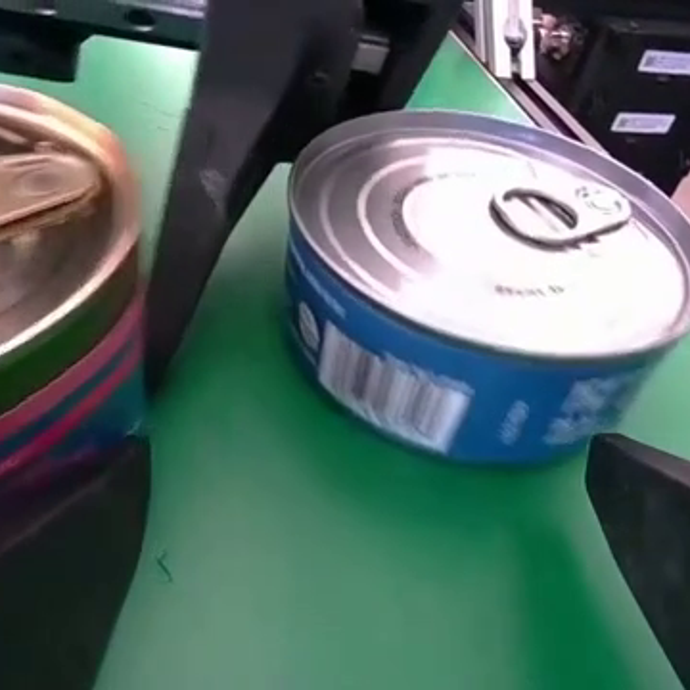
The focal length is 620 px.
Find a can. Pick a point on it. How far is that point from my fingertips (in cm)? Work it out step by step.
Where the fingertips would meet: pixel (373, 459), depth ≈ 11.0 cm
Can: pixel (439, 353), depth ≈ 9.8 cm
Ahead = object depth - fingertip depth = 9.8 - 11.0 = -1.2 cm
Right of the fingertips ≈ 1.0 cm
Down from the fingertips ≈ -1.9 cm
Total distance = √(ahead² + right² + down²) = √((-1.2)² + 1.0² + (-1.9)²) = 2.5 cm
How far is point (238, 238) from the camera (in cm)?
16.1
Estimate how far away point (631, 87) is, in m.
0.40
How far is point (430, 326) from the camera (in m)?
0.10
